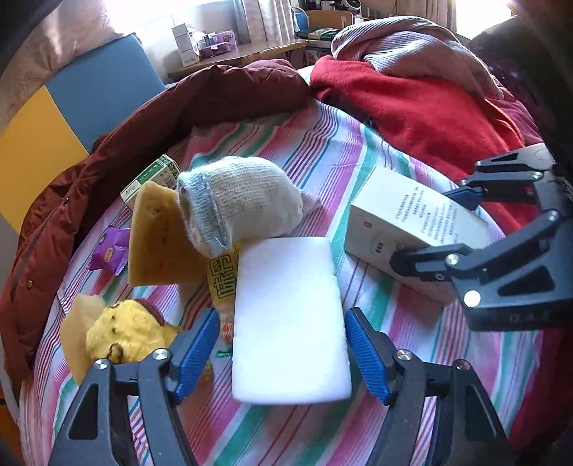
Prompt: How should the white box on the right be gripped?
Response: Gently, by its opposite sides.

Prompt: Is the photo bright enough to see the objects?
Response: Yes, the light is bright enough to see the objects clearly.

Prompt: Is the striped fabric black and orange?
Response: No, its stripes are mostly purple, green and white.

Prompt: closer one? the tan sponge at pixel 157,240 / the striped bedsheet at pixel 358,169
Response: tan sponge

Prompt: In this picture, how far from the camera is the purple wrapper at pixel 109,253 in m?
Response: 0.16

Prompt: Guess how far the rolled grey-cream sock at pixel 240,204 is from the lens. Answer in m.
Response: 0.12

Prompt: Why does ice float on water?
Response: Ice floats because it is less dense than liquid water.

